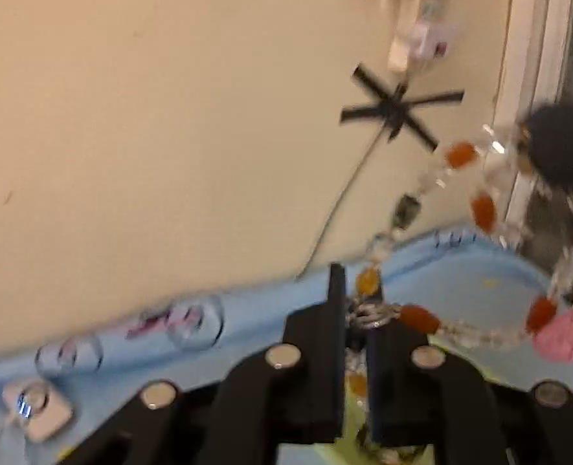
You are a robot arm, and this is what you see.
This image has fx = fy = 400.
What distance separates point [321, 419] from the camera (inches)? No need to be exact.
Around 3 in.
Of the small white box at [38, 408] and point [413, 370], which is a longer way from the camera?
The small white box at [38, 408].
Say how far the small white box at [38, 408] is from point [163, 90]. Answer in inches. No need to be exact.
Around 14 in.
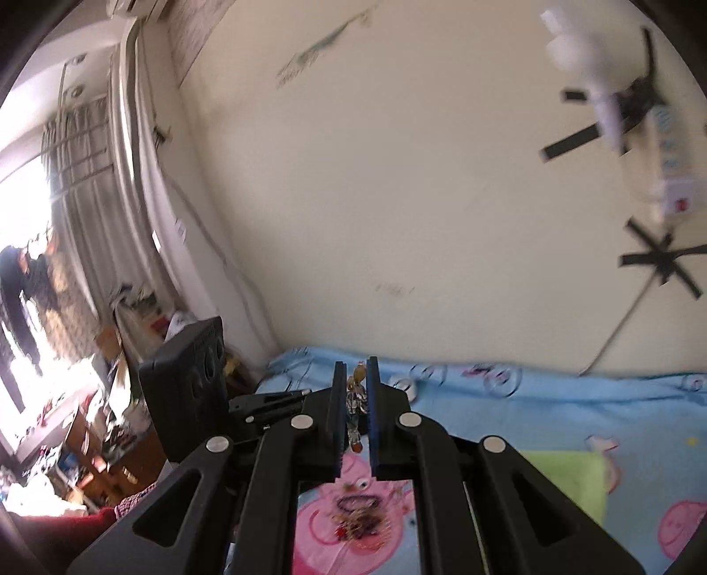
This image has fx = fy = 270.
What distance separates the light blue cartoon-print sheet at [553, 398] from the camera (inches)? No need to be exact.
Around 14 in.
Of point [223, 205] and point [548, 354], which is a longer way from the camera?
Point [223, 205].
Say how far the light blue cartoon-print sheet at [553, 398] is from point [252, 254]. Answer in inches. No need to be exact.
Around 33 in.
